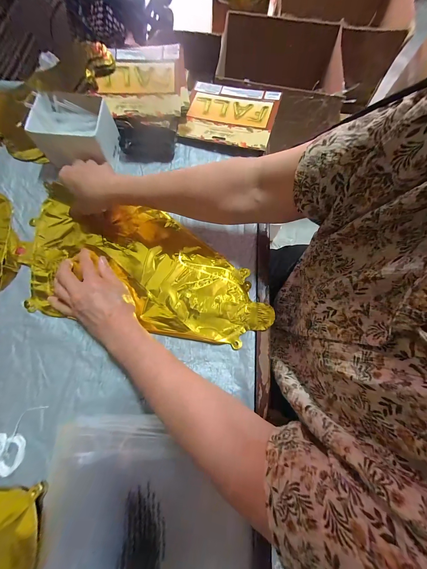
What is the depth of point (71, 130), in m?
0.359
